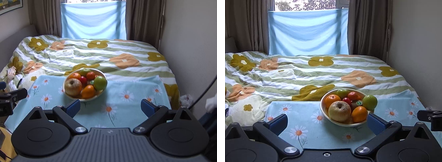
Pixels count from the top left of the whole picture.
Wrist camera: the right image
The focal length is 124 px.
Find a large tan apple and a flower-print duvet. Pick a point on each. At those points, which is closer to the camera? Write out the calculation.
Large tan apple: at (339, 111), depth ≈ 37.2 cm
Flower-print duvet: at (295, 73), depth ≈ 108.5 cm
Compare the depths: 37.2 < 108.5
Closer to the camera: large tan apple
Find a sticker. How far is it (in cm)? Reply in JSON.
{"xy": [357, 103], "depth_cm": 43.4}
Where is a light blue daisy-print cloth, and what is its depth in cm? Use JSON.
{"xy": [305, 117], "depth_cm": 43.4}
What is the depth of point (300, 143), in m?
0.343
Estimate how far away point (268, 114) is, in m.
0.432
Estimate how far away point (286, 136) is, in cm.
36.1
